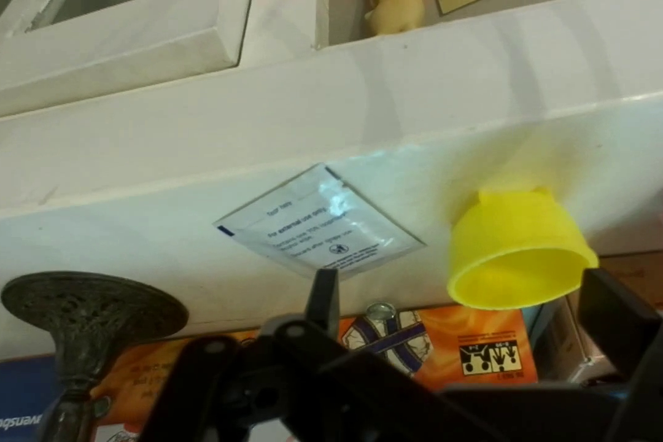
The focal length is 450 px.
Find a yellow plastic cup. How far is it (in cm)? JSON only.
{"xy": [512, 283], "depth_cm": 20.4}
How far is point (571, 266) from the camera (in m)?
0.19
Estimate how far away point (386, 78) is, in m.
0.18
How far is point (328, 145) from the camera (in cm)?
16.7
